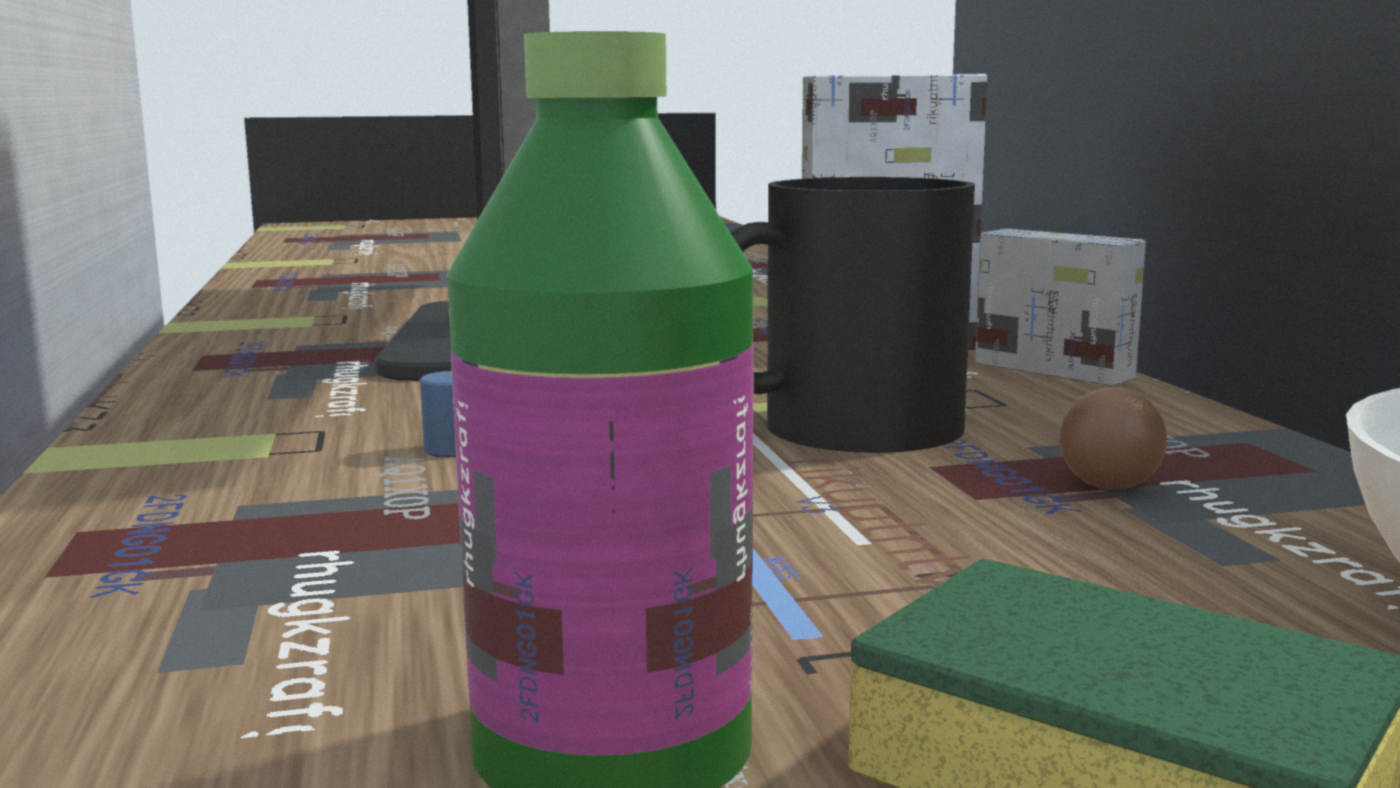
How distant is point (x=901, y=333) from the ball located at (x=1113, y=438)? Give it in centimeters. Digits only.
10.3
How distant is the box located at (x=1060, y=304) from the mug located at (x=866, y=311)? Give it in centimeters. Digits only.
19.2
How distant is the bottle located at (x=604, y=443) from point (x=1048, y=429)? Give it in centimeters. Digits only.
37.8
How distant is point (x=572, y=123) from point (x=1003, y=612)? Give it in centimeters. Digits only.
14.9
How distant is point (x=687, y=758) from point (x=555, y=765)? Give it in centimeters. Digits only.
2.9
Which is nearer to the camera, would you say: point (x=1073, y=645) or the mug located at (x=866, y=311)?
point (x=1073, y=645)
